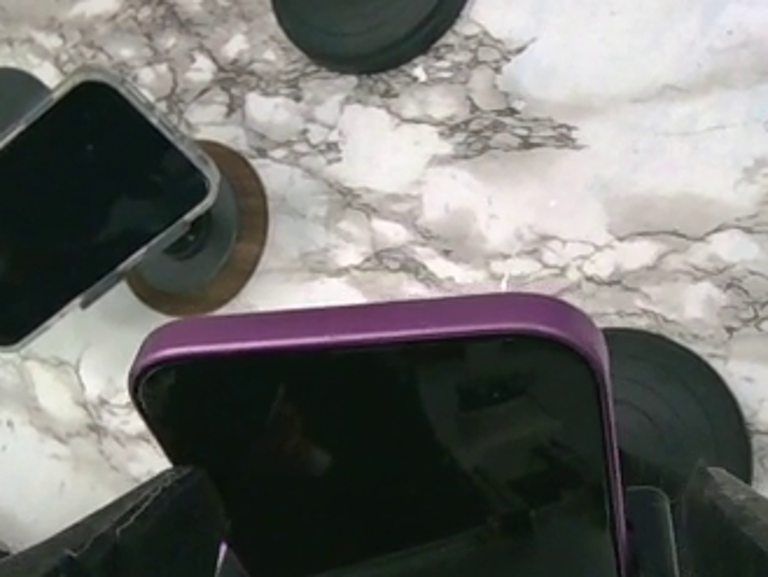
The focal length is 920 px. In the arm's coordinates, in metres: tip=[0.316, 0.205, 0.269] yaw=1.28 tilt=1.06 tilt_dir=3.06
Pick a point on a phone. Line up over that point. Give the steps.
Phone: at (393, 447)
Going straight down, the gripper lands at: (445, 491)
Offset right in the image ≈ -0.005 m
Offset up in the image ≈ 0.007 m
Image right, in the arm's axes = (cos(yaw), sin(yaw)) = (cos(1.28), sin(1.28)) = (0.287, 0.958)
Image up, in the arm's axes = (-sin(yaw), cos(yaw)) = (-0.958, 0.287)
Move = offset right · image right + offset up · image up = -0.005 · (0.287, 0.958) + 0.007 · (-0.958, 0.287) = (-0.008, -0.003) m
New position = tip + move = (0.316, 0.205) + (-0.008, -0.003) = (0.308, 0.202) m
Length of the move = √((-0.008)² + (-0.003)²) = 0.009 m
Already lined up (within 0.02 m)? 0.009 < 0.02, so yes
